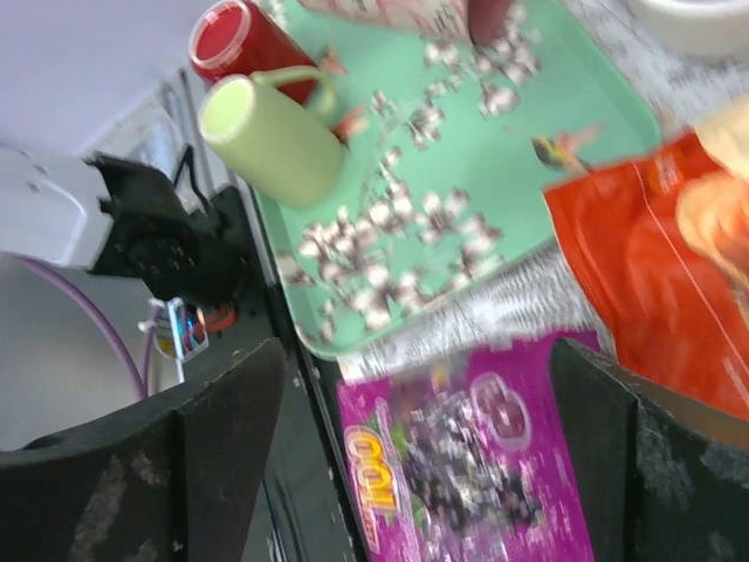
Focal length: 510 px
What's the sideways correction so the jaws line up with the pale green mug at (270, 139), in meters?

left by 0.115 metres

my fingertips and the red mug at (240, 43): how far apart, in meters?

0.394 metres

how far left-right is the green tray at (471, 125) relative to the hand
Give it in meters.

right by 0.043 metres

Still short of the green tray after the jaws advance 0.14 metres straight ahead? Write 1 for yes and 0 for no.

1

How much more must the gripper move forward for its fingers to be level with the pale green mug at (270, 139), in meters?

0.260 metres

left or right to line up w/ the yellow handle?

left

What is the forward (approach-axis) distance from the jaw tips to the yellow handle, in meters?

0.315 metres

